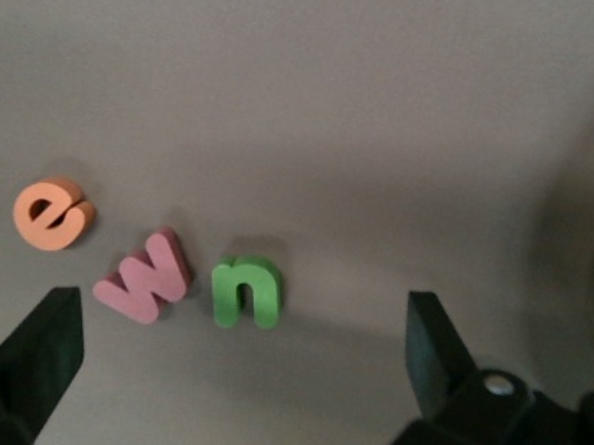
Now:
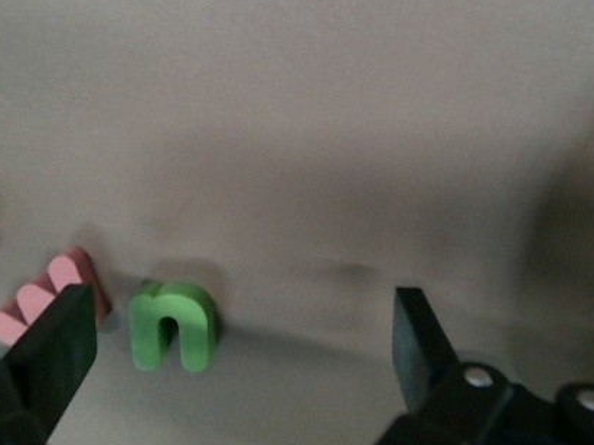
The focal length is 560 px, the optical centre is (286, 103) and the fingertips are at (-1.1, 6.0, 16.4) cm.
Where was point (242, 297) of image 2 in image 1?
[300, 271]
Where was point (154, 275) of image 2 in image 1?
[231, 249]
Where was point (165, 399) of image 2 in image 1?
[239, 353]
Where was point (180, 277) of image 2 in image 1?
[252, 251]
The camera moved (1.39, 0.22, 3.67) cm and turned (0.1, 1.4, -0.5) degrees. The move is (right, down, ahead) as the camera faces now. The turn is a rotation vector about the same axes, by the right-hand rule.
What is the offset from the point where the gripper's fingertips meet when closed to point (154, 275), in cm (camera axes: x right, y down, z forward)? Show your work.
Match in image 1: (231, 249)
Lens distortion: small
Without the rotation = (231, 249) rotated by (-0.1, -1.4, 0.5) degrees = (216, 250)
Shift in x = 216 − 154 = 62 px
Pixels from centre = 216 − 286 = -70 px
Depth = (focal length × move right − pixels from centre × move ahead) ÷ shift = (560 × 1.39 − (-70) × 3.67) ÷ 62 = (778.4 − (-256.9)) ÷ 62 = 1035.3 ÷ 62 = 16.7 cm
Right of the camera = (x − centre x) × depth ÷ focal length = (154 − 286) × 16.7 ÷ 560 = -3.9 cm
Down from the camera = (y − centre y) × depth ÷ focal length = (275 − 103) × 16.7 ÷ 560 = 5.1 cm
From the fingertips = (right, down, depth) − fingertips = (-3.9, 5.1, 16.7) − (-1.1, 6.0, 16.4) = (-2.8, -0.9, 0.3) cm
Between the fingers? maybe
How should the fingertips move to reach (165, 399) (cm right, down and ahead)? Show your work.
Match in image 1: (239, 353)
Lens distortion: small
Without the rotation = (239, 353) rotated by (-0.1, -1.4, 0.5) degrees = (223, 354)
Shift in x = 223 − 165 = 58 px
Pixels from centre = 223 − 286 = -63 px
Depth = (focal length × move right − pixels from centre × move ahead) ÷ shift = (560 × 1.39 − (-63) × 3.67) ÷ 58 = (778.4 − (-231.21)) ÷ 58 = 1009.61 ÷ 58 = 17.4 cm
Right of the camera = (x − centre x) × depth ÷ focal length = (165 − 286) × 17.4 ÷ 560 = -3.8 cm
Down from the camera = (y − centre y) × depth ÷ focal length = (399 − 103) × 17.4 ÷ 560 = 9.2 cm
From the fingertips = (right, down, depth) − fingertips = (-3.8, 9.2, 17.4) − (-1.1, 6.0, 16.4) = (-2.7, 3.2, 1.0) cm
Between the fingers? no
